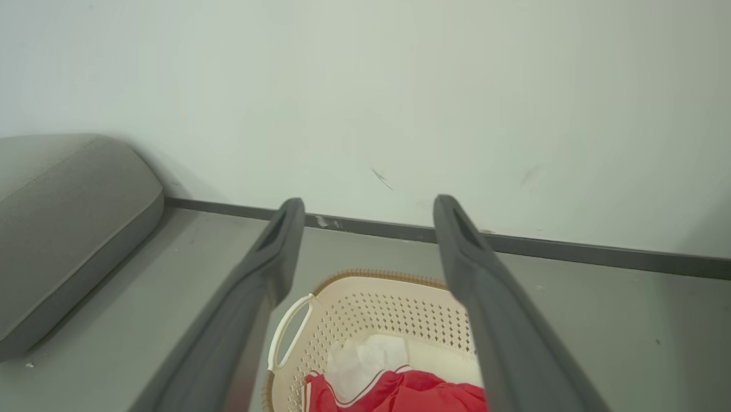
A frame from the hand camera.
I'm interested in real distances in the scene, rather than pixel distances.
- How far is the spot at pixel (x=715, y=88) away from the spot at pixel (x=138, y=293)?
- 1.147 meters.
- Tell me the depth offset from the spot at pixel (x=715, y=88) to the spot at pixel (x=331, y=112).
- 0.230 meters.
- Taking depth into account, what's the distance between the spot at pixel (x=23, y=104) and the spot at pixel (x=558, y=233)?
- 1.741 meters.
- distance from camera to the spot at pixel (x=138, y=293)?
- 0.824 meters.
- Depth of the spot at pixel (x=384, y=366) from the viewer?
- 0.522 meters.
- I need to know: is the spot at pixel (x=23, y=104) over 3 meters from the camera?
- No.
- Depth reading at the spot at pixel (x=558, y=233)?
- 0.564 meters.
- From this vantage point, how far off is the spot at pixel (x=415, y=17)?
- 0.414 meters.
